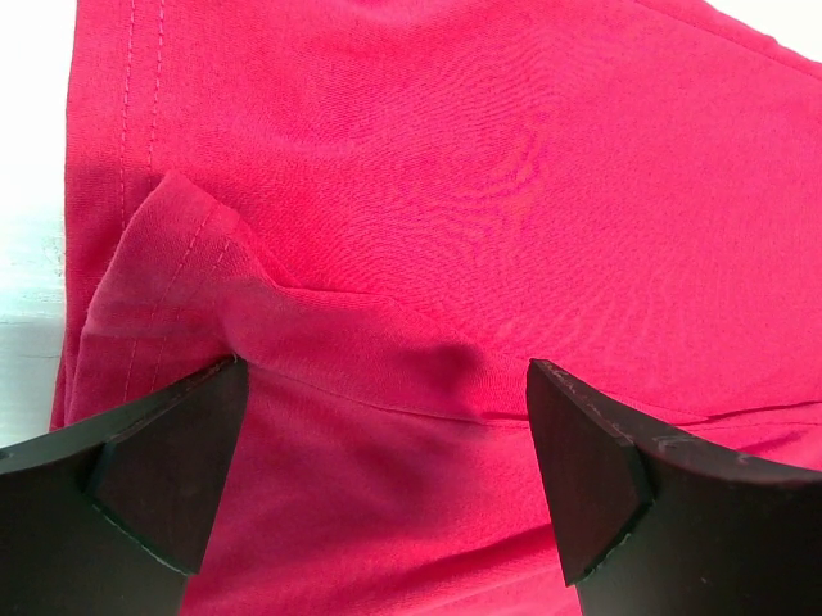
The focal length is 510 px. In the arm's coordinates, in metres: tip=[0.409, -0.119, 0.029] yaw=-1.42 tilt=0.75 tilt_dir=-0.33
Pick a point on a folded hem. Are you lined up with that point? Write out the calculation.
Folded hem: at (193, 276)
Spot straight below the gripper: (371, 359)
Offset right in the image ≈ -0.050 m
Offset up in the image ≈ 0.031 m
Image right, in the arm's axes = (cos(yaw), sin(yaw)) = (cos(-1.42), sin(-1.42)) = (0.150, -0.989)
Image up, in the arm's axes = (-sin(yaw), cos(yaw)) = (0.989, 0.150)
Move = offset right · image right + offset up · image up = -0.050 · (0.150, -0.989) + 0.031 · (0.989, 0.150) = (0.023, 0.054) m
Goal = tip + move = (0.409, -0.119) + (0.023, 0.054) = (0.432, -0.065) m
Distance to move = √(0.023² + 0.054²) = 0.059 m
Lined up (within 0.02 m)? 0.059 ≥ 0.02, so no
